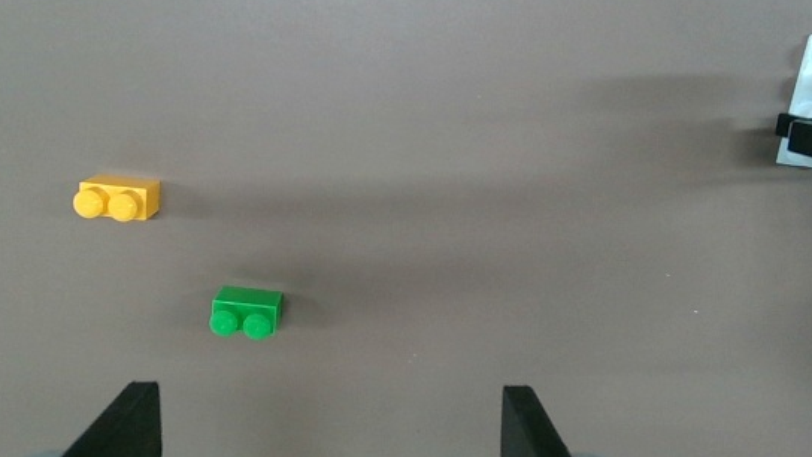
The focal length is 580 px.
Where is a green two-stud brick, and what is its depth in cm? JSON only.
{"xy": [251, 312], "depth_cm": 56.4}
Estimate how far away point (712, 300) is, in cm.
60.3
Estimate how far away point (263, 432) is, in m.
0.63
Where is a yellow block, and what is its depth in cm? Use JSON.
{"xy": [105, 194], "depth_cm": 53.4}
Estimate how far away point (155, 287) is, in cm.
59.6
